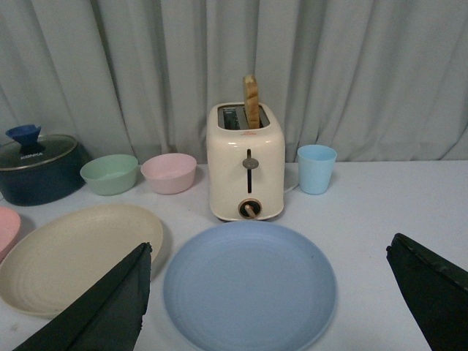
fingertips to the blue plate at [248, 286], forward component along the gripper's axis only, in cm?
=> 20 centimetres more.
Is the blue plate higher or lower than the gripper's aim point in the wrist camera, and by what distance, in cm?
=> 26 centimetres down in the wrist view.
